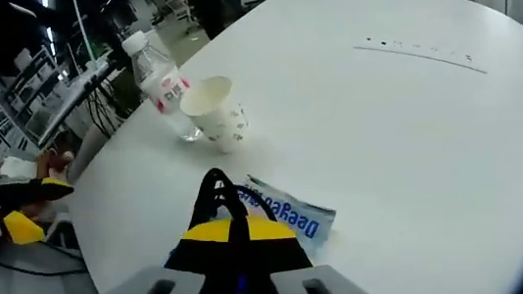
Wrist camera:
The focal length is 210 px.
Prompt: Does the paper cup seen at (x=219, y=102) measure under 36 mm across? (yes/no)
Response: No

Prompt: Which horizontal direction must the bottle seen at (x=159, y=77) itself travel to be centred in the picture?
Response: Right

